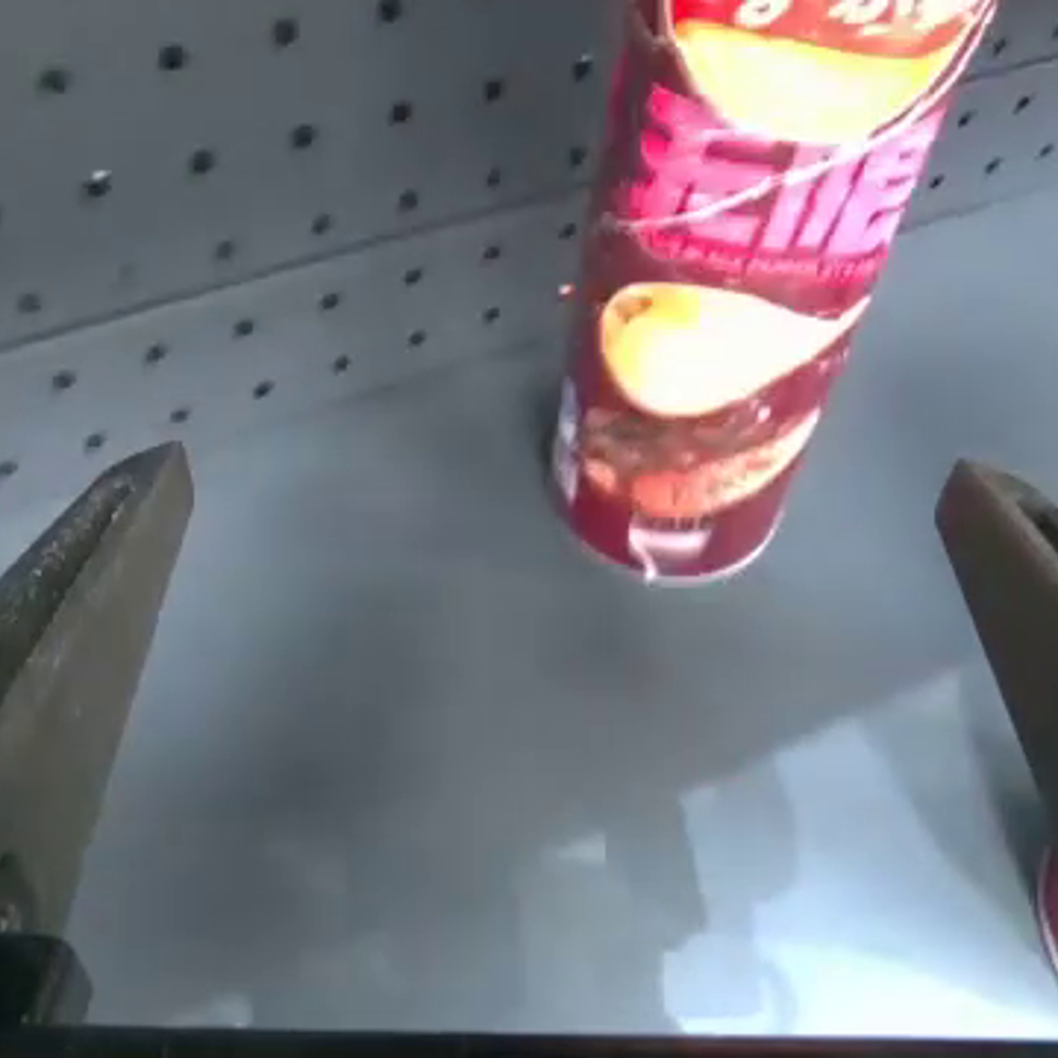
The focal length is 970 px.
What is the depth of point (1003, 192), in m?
0.379
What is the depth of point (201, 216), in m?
0.234
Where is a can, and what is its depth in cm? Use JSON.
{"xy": [777, 92], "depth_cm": 14.9}
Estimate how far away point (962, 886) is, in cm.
22.4
